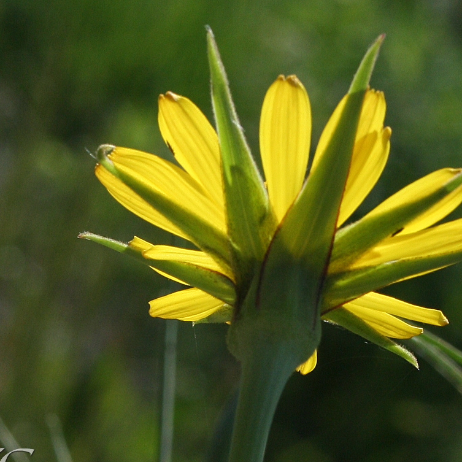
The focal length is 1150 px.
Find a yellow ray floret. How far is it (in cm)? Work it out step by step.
Pixel: (285, 141)
Endpoints: (279, 221), (288, 77)
Size in the image = sqrt((288 - 279)^2 + (221 - 77)^2) = 144 px
Real size: about 1.6 cm
Depth = focal length * real size / size in the image = 1150 * 1.6 / 144 = 12.8 cm
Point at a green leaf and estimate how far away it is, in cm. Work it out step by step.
Pixel: (239, 177)
Endpoints: (208, 27), (253, 274)
Size in the image = sqrt((253 - 208)^2 + (274 - 27)^2) = 251 px
Real size: about 2.7 cm
Depth = focal length * real size / size in the image = 1150 * 2.7 / 251 = 12.4 cm
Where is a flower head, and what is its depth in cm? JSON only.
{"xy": [289, 213], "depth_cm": 12.4}
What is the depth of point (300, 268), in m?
0.12
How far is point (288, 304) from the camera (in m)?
0.12
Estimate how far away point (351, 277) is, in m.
0.13
